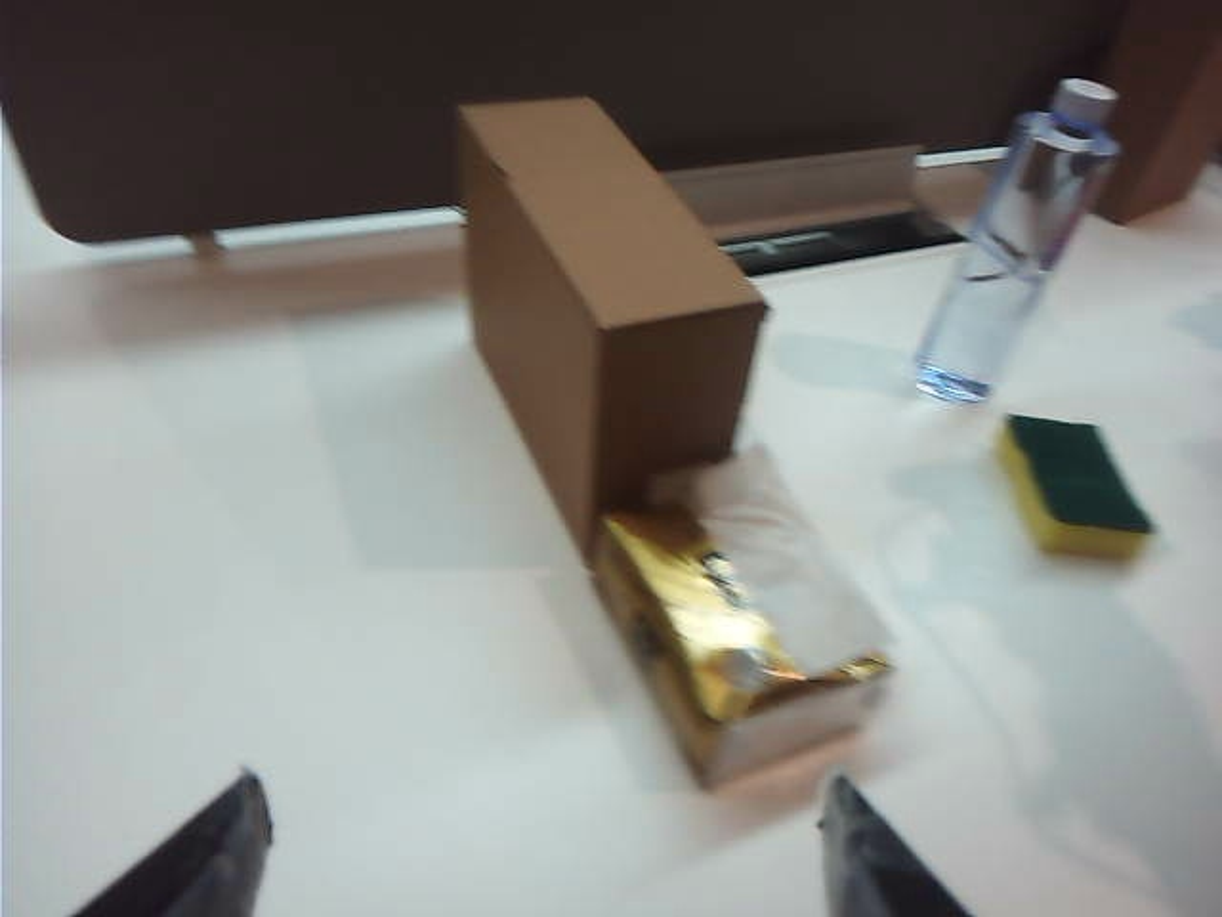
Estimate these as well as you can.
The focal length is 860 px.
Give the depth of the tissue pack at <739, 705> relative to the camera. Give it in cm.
39 centimetres

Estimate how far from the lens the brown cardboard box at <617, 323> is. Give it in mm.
396 millimetres

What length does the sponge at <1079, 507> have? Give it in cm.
11 centimetres

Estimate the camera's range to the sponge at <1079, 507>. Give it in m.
0.56 metres

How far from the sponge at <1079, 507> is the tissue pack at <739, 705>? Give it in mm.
305 millimetres

